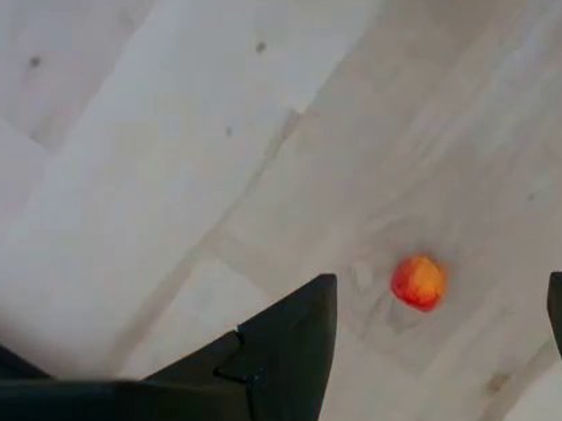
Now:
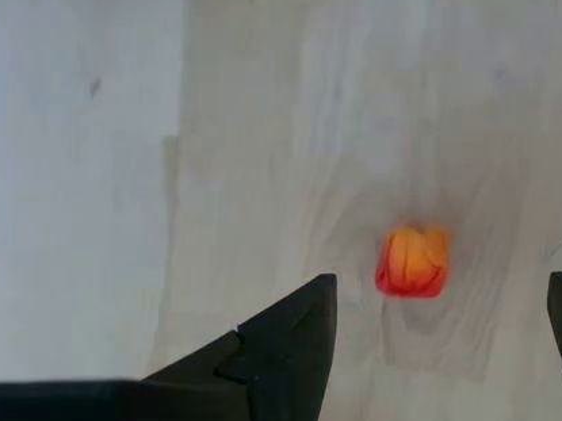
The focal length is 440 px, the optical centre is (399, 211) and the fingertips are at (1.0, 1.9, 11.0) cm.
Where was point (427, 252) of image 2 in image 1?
[436, 282]
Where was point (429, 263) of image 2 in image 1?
[435, 289]
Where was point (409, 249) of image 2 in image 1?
[427, 276]
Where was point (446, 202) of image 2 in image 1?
[456, 254]
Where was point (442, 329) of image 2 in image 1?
[410, 332]
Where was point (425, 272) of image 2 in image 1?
[429, 295]
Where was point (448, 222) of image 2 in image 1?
[452, 267]
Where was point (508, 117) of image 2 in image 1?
[521, 223]
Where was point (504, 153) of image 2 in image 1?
[507, 243]
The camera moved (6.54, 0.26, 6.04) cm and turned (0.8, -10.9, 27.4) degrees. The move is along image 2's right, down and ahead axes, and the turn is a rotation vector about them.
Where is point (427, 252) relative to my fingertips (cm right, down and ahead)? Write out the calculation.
Match in image 1: (436, 282)
Lens distortion: small
With the camera's turn undone = (436, 282) rotated by (-0.8, 10.9, -27.4) degrees = (552, 245)
Parallax in x = 552 - 427 = 125 px
Pixels from centre = 552 - 399 = 153 px
Depth = (focal length * move right - pixels from centre * move ahead) / parallax = (440 * 6.54 - 153 * 6.04) / 125 = (2877.6 - 924.12) / 125 = 1953.48 / 125 = 15.6 cm
Right of the camera = (x - centre x) * depth / focal length = (427 - 399) * 15.6 / 440 = 1.0 cm
Down from the camera = (y - centre y) * depth / focal length = (252 - 211) * 15.6 / 440 = 1.5 cm
From the fingertips = (right, down, depth) - fingertips = (1.0, 1.5, 15.6) - (1.0, 1.9, 11.0) = (0.0, -0.4, 4.6) cm
If I closed now, would that point be between the fingertips? no
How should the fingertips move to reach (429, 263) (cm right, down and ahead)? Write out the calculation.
Match in image 1: (435, 289)
Lens distortion: small
With the camera's turn undone = (435, 289) rotated by (-0.8, 10.9, -27.4) degrees = (554, 252)
Parallax in x = 554 - 429 = 125 px
Pixels from centre = 554 - 399 = 155 px
Depth = (focal length * move right - pixels from centre * move ahead) / parallax = (440 * 6.54 - 155 * 6.04) / 125 = (2877.6 - 936.2) / 125 = 1941.4 / 125 = 15.5 cm
Right of the camera = (x - centre x) * depth / focal length = (429 - 399) * 15.5 / 440 = 1.1 cm
Down from the camera = (y - centre y) * depth / focal length = (263 - 211) * 15.5 / 440 = 1.8 cm
From the fingertips = (right, down, depth) - fingertips = (1.1, 1.8, 15.5) - (1.0, 1.9, 11.0) = (0.1, -0.1, 4.5) cm
If I closed now, would that point be between the fingertips? no
